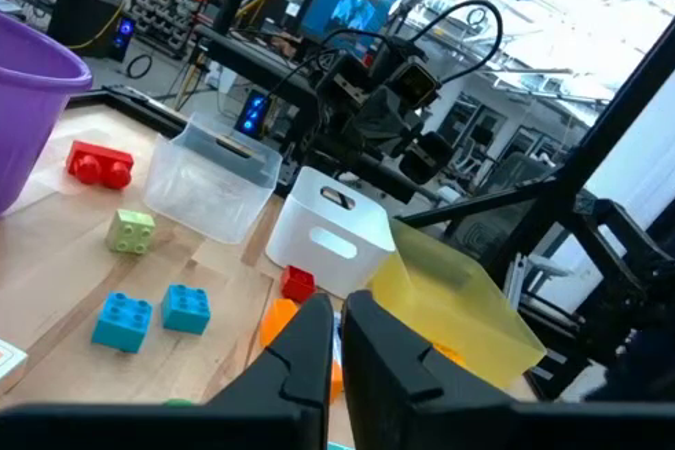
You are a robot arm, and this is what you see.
### Suppose a depth-based mist overlay is applied to the picture. Which of the red block at (99, 164) or the blue block at (123, 321) would be hidden less by the mist?
the blue block

### Towing the red block at (99, 164) and the blue block at (123, 321) away from the lens together, is the red block at (99, 164) the trailing one?
no

